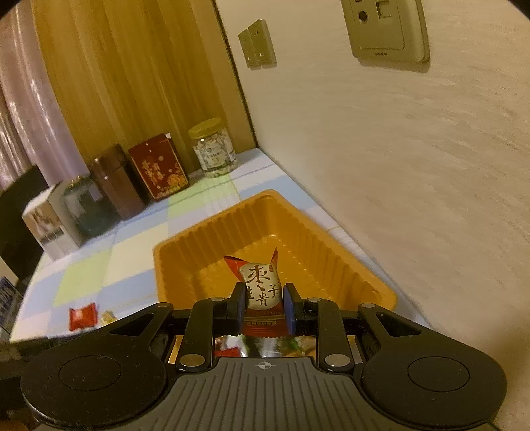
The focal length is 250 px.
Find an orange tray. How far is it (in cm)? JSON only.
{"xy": [192, 271], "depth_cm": 38.1}
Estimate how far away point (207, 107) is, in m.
0.622
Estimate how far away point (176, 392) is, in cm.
4.5
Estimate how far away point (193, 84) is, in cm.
57.1
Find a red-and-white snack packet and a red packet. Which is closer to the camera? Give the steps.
Red-and-white snack packet: at (264, 315), depth ≈ 12.9 cm
Red packet: at (81, 318), depth ≈ 34.3 cm
Depths: 12.9 < 34.3
Closer to the camera: red-and-white snack packet
